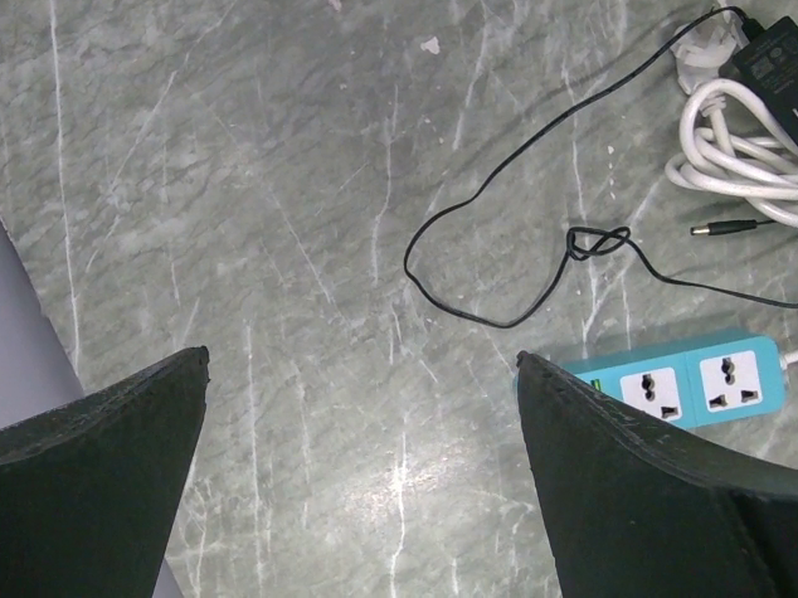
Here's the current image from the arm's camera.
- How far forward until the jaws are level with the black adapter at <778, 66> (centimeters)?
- approx. 21.6 cm
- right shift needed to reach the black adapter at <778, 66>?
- yes
